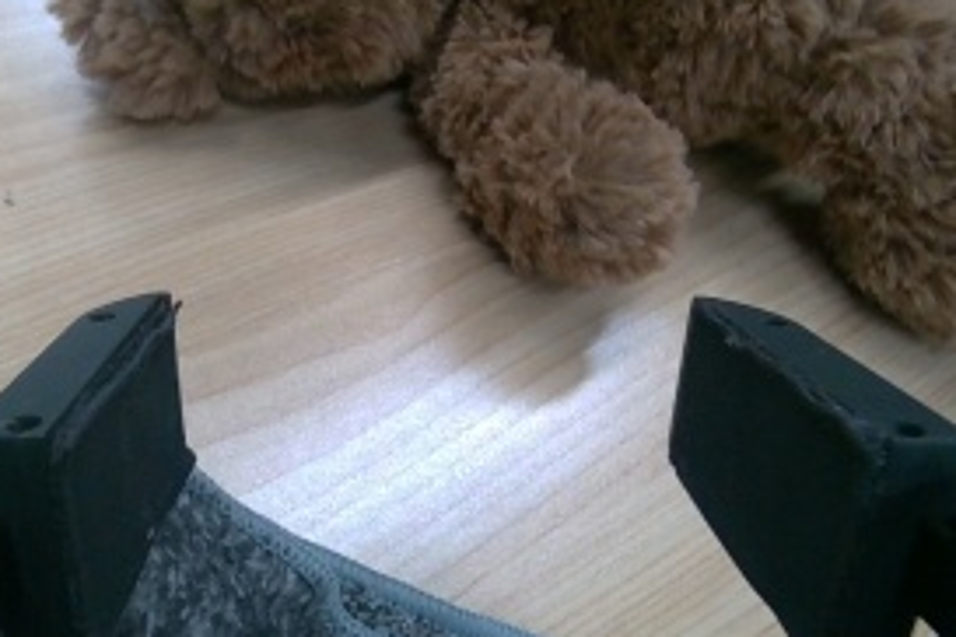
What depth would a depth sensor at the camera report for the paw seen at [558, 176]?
184 mm

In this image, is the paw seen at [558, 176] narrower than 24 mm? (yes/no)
no

